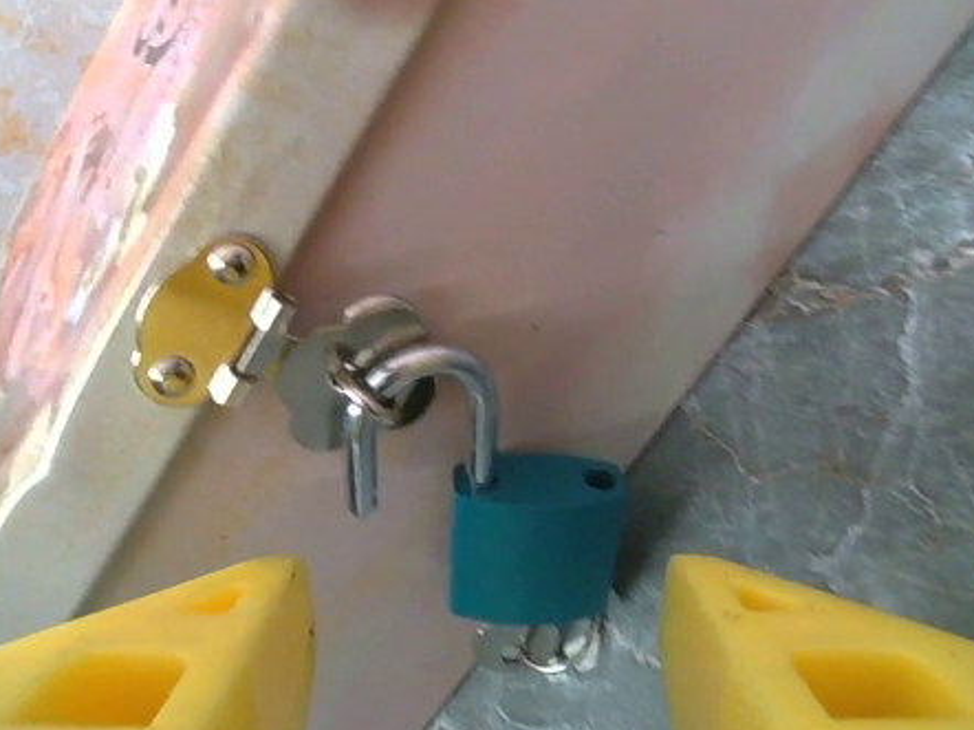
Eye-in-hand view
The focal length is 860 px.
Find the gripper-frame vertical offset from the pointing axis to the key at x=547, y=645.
down by 4.1 cm

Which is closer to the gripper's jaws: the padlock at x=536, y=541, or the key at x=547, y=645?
padlock

